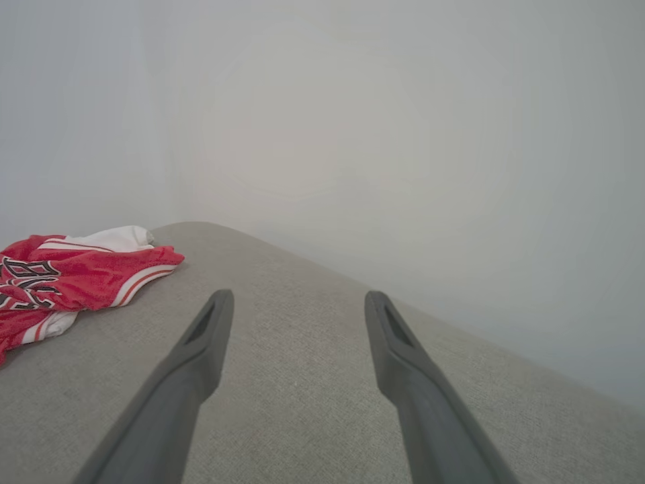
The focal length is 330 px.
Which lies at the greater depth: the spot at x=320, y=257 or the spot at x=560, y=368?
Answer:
spot at x=320, y=257
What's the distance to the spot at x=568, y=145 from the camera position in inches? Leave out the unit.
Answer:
15.1
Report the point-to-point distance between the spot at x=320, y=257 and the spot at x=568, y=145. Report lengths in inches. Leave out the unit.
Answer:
16.5
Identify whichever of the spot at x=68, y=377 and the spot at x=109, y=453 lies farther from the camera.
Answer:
spot at x=68, y=377
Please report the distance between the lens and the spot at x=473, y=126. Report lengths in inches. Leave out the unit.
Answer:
17.0
